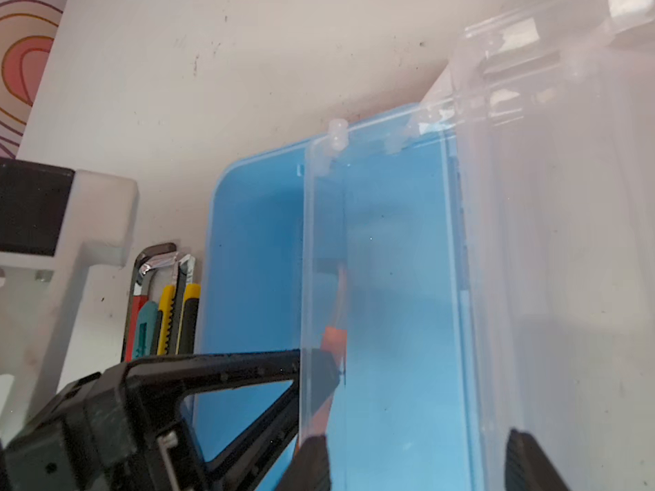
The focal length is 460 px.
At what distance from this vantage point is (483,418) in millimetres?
235

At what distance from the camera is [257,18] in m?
0.419

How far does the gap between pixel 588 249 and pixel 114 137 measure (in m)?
0.472

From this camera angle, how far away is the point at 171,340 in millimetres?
381

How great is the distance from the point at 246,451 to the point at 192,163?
28.6 cm

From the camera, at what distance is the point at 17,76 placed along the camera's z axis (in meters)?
0.692

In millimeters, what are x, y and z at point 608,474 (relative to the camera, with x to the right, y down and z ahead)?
(127, 97, 200)

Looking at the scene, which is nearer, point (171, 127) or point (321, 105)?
point (321, 105)

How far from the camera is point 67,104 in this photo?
0.594 metres

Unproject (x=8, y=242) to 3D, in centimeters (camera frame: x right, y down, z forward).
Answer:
(-10.4, -0.3, 17.9)

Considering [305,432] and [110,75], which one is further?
[110,75]

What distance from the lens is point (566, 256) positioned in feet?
0.730

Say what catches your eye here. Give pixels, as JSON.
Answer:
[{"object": "clear inner tray", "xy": [389, 249]}]

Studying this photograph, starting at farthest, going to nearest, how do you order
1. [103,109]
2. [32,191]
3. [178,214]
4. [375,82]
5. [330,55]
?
1. [103,109]
2. [178,214]
3. [330,55]
4. [375,82]
5. [32,191]

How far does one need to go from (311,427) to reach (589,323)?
5.40 inches

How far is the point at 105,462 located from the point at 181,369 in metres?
0.034

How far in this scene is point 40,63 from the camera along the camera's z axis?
0.711 meters

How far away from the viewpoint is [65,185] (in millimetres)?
185
